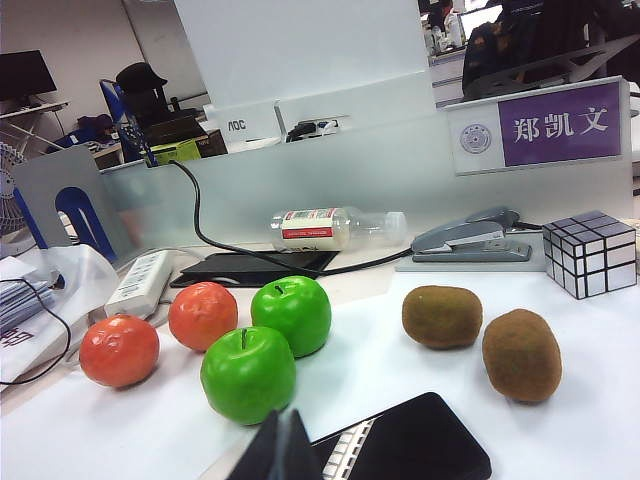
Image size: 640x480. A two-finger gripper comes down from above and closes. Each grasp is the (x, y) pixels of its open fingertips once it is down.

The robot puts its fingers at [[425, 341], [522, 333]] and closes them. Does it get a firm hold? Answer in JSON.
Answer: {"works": false, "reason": "finger_hits_object"}

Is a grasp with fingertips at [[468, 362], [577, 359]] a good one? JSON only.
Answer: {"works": true}

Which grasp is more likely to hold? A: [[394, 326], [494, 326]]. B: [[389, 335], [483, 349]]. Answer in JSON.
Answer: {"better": "A", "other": "slips"}

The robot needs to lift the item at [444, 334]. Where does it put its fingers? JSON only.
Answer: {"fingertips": [[400, 317], [492, 326]]}

